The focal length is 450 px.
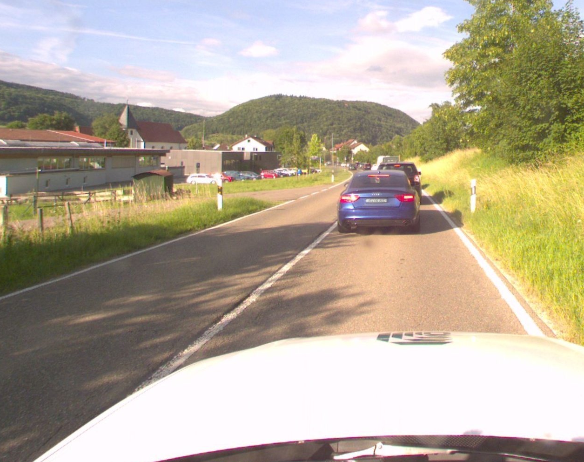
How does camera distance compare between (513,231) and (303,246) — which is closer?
(513,231)

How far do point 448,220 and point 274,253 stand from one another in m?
5.21

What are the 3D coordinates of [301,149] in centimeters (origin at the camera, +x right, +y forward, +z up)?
(152, 6203, 1083)

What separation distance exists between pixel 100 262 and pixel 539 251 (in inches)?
270

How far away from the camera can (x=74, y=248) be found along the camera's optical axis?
27.7 feet

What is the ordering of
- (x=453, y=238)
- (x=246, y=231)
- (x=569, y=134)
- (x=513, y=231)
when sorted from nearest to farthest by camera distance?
(x=513, y=231), (x=453, y=238), (x=246, y=231), (x=569, y=134)

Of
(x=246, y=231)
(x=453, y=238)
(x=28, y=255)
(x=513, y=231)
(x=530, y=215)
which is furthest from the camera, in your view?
(x=246, y=231)

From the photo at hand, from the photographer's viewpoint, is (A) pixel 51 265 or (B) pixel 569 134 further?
(B) pixel 569 134

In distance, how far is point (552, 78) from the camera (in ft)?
54.2

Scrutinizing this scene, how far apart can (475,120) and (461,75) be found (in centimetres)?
466

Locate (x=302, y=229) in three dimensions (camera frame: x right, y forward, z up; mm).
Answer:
(328, 11015, 44)

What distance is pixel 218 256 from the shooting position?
822 cm

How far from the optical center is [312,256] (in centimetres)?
780

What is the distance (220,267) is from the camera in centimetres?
732

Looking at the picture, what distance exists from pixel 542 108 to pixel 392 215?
13.4 m

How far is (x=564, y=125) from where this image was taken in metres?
16.6

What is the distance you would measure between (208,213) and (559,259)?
9687 millimetres

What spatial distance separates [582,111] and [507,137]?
4087 mm

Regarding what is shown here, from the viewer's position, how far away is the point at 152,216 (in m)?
11.7

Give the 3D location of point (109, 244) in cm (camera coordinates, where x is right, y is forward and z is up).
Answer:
(-303, 912, -16)

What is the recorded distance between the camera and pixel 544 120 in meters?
18.4

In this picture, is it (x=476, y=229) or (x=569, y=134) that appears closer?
(x=476, y=229)

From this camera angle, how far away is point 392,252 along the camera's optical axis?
7.66m
